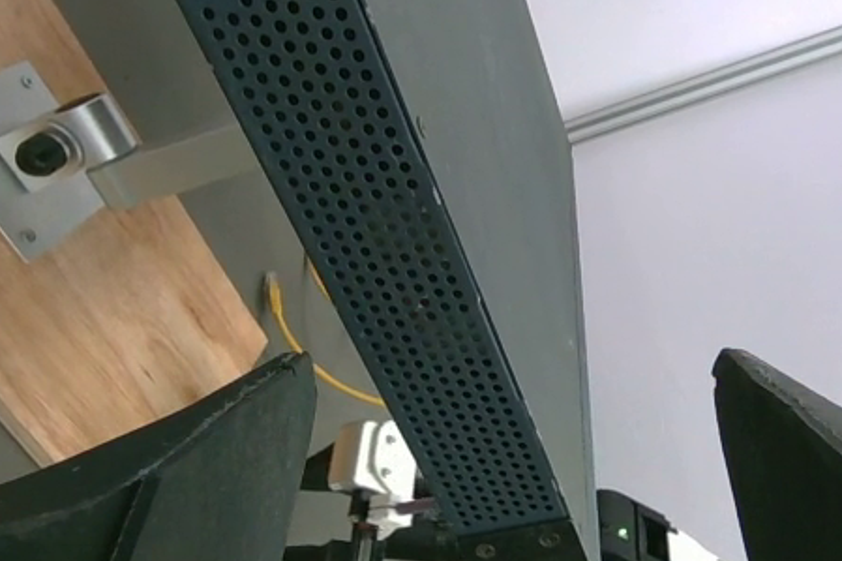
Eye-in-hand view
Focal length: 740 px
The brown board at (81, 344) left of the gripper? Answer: Yes.
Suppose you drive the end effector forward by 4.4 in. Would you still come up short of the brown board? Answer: Yes.
